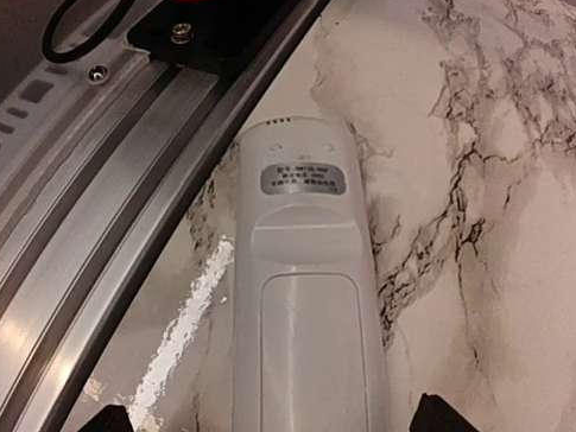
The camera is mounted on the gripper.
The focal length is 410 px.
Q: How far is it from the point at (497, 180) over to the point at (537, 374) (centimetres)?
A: Approx. 8 centimetres
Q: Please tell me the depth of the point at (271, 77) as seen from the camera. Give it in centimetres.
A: Approx. 19 centimetres
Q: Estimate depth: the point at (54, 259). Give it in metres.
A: Approx. 0.14 metres
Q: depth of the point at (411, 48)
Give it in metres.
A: Approx. 0.21 metres
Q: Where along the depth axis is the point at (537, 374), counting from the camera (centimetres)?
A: Approx. 12 centimetres
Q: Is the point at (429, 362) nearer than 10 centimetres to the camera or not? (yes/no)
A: No
